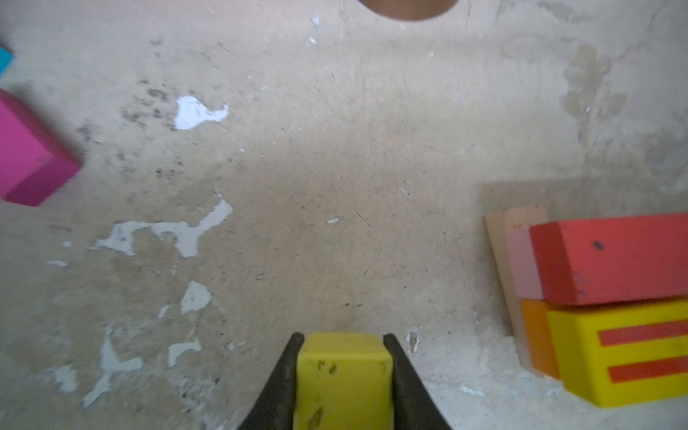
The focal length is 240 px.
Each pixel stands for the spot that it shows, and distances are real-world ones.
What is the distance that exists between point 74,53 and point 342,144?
0.170 meters

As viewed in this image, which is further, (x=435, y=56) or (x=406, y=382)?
(x=435, y=56)

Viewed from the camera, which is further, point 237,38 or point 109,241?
point 237,38

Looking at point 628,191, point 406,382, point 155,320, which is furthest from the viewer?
point 628,191

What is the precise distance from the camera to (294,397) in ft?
0.236

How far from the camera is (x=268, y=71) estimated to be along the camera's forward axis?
15.1cm

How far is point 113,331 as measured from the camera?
0.116 m

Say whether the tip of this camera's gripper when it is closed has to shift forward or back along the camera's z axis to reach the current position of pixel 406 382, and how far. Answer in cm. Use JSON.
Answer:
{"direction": "back", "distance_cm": 2.5}

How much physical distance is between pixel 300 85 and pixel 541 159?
155mm

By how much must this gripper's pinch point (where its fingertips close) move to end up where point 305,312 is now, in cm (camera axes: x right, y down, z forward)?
(-1.8, -0.3, 2.9)

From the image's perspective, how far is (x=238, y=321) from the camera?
0.394 ft

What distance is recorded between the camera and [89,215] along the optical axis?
0.127 meters

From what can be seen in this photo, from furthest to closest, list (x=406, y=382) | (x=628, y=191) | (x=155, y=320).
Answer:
(x=628, y=191) > (x=155, y=320) > (x=406, y=382)

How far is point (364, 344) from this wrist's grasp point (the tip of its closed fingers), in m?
0.016

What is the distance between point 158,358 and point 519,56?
269 mm

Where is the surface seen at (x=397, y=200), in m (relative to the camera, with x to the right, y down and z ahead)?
(0.031, -0.006, 0.138)

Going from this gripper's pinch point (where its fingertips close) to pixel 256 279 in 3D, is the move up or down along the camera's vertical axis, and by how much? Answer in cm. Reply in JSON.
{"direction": "up", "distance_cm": 1.8}

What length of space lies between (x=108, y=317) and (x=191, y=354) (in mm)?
44

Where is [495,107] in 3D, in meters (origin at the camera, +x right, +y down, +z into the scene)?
(0.098, -0.063, 0.155)

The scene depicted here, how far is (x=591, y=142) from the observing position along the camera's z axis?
0.153 meters

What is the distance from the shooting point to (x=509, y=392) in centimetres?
12.0

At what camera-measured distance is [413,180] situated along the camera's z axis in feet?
0.462

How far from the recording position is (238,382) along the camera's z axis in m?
0.115

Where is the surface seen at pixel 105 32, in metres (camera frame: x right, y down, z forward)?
(-0.148, -0.105, 0.151)

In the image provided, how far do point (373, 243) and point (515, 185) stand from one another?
0.302 feet

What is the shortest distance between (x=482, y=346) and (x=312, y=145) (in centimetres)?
13.6

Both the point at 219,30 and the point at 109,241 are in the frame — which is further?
the point at 219,30
